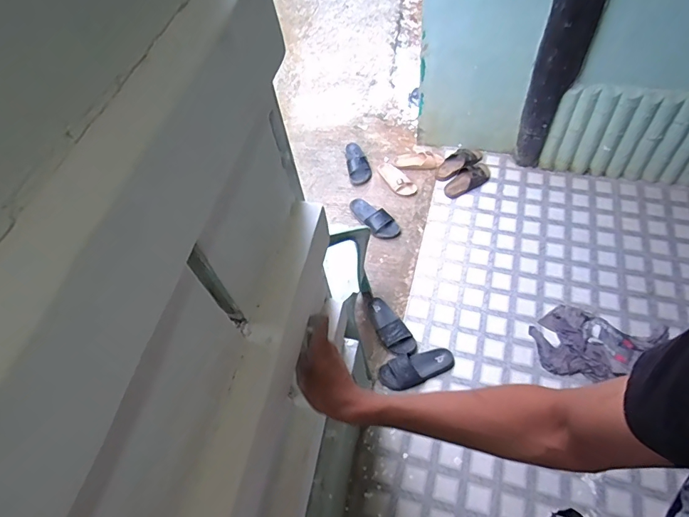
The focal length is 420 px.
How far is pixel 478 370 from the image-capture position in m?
1.546

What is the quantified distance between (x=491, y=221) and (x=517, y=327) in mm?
547

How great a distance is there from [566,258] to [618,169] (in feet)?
1.838

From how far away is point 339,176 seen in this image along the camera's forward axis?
218.5 centimetres

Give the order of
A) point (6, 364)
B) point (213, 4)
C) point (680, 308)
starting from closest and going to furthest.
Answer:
1. point (6, 364)
2. point (213, 4)
3. point (680, 308)

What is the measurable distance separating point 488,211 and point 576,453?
5.548ft

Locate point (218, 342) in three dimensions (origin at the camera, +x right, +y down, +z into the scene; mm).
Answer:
(-120, 80, 405)

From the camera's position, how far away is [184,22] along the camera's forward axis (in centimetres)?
27.3

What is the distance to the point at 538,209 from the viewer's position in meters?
1.974

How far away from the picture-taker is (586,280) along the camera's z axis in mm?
1725

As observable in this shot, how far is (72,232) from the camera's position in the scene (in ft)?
0.674

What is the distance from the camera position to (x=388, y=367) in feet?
5.155

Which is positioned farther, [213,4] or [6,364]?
[213,4]

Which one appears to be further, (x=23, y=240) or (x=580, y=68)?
(x=580, y=68)

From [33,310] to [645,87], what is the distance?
210.9 cm

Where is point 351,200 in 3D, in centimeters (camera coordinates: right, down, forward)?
(4.1, -28.9, 209.7)

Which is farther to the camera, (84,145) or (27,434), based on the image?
(84,145)

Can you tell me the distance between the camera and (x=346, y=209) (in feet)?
6.841

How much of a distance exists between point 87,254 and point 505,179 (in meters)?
2.128

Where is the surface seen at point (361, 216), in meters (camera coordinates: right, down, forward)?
(0.089, -0.203, 2.045)

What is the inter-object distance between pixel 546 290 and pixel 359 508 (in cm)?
109.2

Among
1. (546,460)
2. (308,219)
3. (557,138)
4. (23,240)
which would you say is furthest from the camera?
(557,138)

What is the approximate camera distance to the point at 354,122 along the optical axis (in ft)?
8.014
